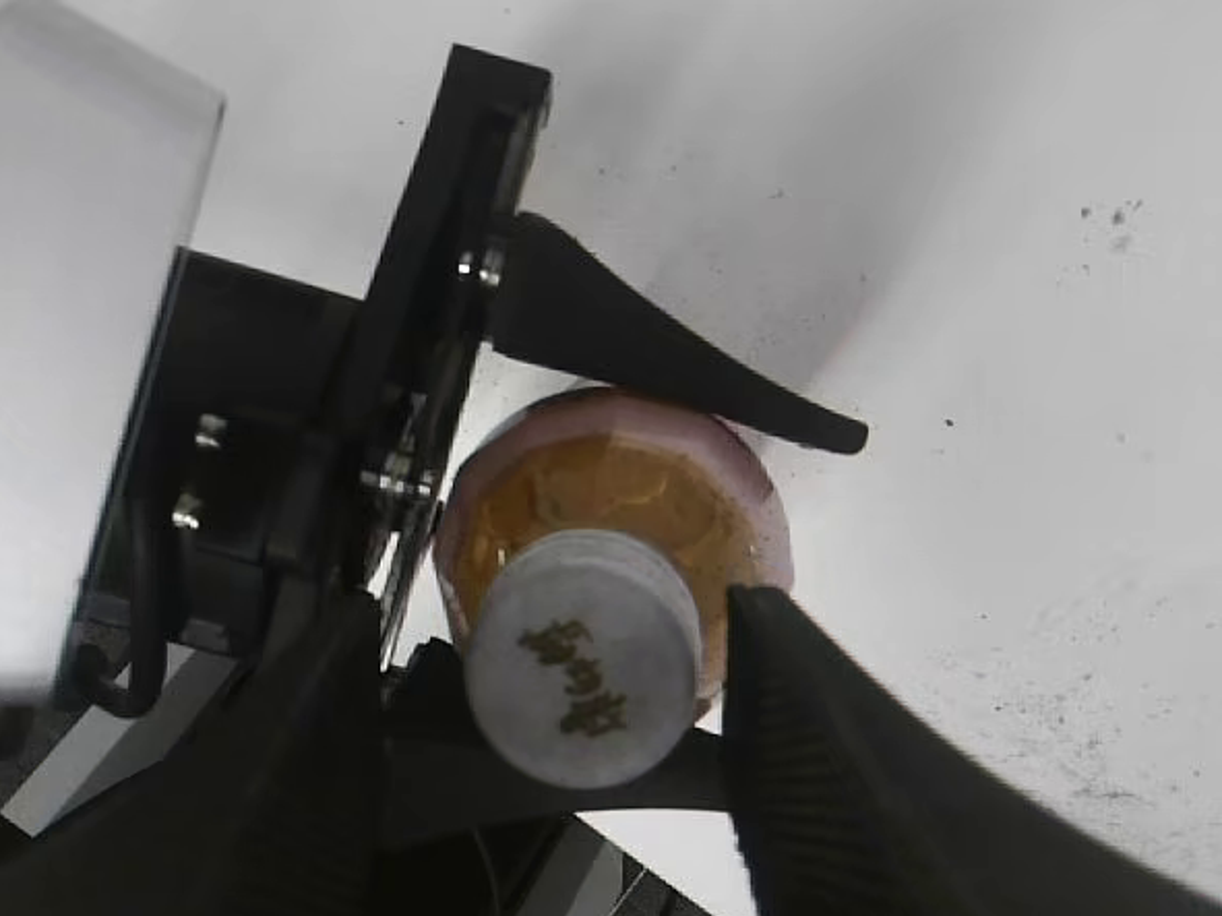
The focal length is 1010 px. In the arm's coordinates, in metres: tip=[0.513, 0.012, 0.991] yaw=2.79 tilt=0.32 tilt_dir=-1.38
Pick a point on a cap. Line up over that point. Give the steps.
Cap: pixel (582, 683)
Spot straight below the gripper: (555, 671)
Offset right in the picture ≈ 0.003 m
Offset up in the picture ≈ 0.000 m
Picture right, in the arm's axes = (cos(yaw), sin(yaw)) = (cos(2.79), sin(2.79)) = (-0.939, 0.344)
Picture up, in the arm's axes = (-sin(yaw), cos(yaw)) = (-0.344, -0.939)
Move = offset right × picture right + offset up × picture up = 0.003 × (-0.939, 0.344) + 0.000 × (-0.344, -0.939) = (-0.003, 0.001) m
Goal = tip + move = (0.513, 0.012) + (-0.003, 0.001) = (0.510, 0.013) m
Length of the move = √((-0.003)² + 0.001²) = 0.003 m
Lined up before moving (within 0.02 m)? 0.003 < 0.02, so yes
